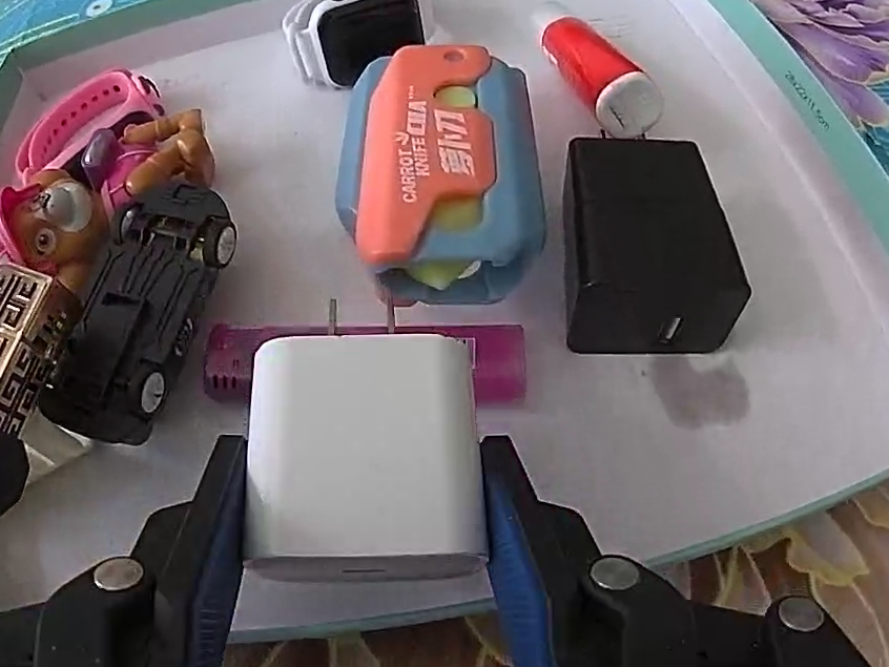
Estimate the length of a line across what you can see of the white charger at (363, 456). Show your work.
Physical size: about 4.0 cm
Edges: (247, 458), (478, 455)
Apparent size = sqrt((478 - 247)^2 + (458 - 455)^2) = 231 px
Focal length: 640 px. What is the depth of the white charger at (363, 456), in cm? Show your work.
Depth = focal length * physical size / apparent size = 640 * 4.0 / 231 = 11.1 cm
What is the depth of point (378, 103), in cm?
15.9
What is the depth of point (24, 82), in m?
0.249
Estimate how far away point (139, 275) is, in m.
0.159
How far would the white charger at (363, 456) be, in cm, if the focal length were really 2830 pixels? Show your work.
Depth = focal length * physical size / apparent size = 2830 * 4.0 / 231 = 49.0 cm
